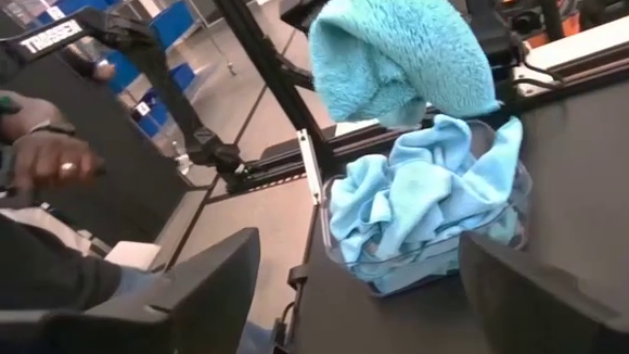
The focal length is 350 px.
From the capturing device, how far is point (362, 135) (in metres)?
0.757

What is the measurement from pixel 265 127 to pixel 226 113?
0.930 meters

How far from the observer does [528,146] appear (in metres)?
0.546

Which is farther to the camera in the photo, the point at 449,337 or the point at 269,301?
the point at 269,301

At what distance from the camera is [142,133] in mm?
2747

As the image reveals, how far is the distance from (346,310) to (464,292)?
16.5 cm

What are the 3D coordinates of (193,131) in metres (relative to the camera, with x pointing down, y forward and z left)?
(-0.095, 0.754, 0.255)

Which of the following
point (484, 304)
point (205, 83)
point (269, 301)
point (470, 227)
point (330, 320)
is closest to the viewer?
point (484, 304)

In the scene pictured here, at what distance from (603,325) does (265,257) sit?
1.935 meters

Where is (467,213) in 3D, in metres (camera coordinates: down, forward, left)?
(0.041, 0.387, -0.173)

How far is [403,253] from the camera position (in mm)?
419

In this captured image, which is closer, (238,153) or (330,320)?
(330,320)

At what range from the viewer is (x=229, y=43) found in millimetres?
5161

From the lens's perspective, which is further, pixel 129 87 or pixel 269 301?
pixel 129 87

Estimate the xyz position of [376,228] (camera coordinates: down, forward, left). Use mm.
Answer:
(63, 426, -76)

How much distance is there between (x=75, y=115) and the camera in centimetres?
235.5

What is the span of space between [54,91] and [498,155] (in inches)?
106.43

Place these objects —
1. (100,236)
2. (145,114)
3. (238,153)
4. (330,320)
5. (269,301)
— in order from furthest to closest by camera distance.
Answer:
(145,114) > (100,236) > (269,301) > (238,153) > (330,320)

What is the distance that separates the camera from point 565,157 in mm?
496

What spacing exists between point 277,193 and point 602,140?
1.958 metres

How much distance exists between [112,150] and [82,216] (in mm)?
519

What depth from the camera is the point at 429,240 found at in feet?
1.326

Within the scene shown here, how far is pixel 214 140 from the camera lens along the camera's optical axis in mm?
792
